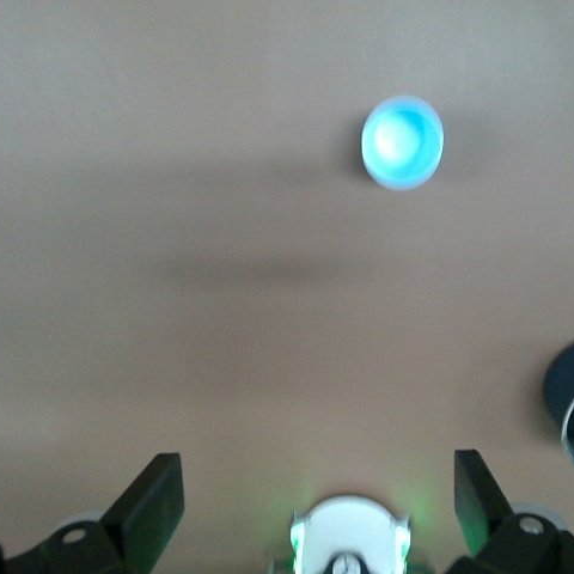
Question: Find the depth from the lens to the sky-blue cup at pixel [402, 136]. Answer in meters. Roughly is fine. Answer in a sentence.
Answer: The depth is 0.49m.

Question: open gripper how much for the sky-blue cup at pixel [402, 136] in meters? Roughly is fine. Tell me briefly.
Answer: About 0.08m.

